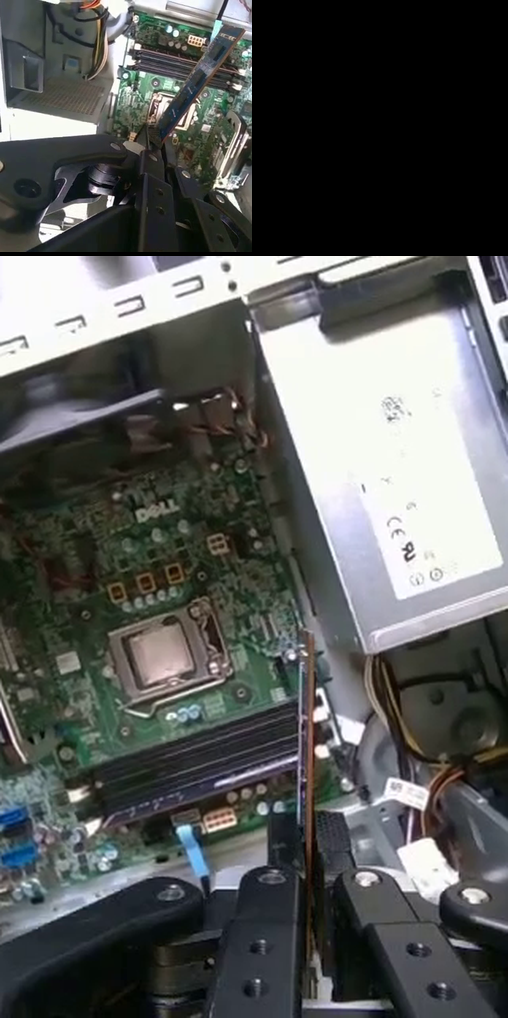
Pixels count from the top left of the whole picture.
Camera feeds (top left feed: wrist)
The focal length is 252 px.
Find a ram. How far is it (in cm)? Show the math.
Location: (199, 78)
Opposite edges: (160, 134), (235, 26)
Size in the image = √((235 - 160)² + (134 - 26)²) = 131 px
Actual size ≈ 6.9 cm
Distance = focal length · actual size / size in the image = 252 · 6.9 / 131 = 13.3 cm
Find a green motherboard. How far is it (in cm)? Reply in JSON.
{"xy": [249, 95], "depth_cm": 36.9}
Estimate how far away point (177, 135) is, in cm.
40.3
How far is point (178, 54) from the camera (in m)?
0.326
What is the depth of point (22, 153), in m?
0.078
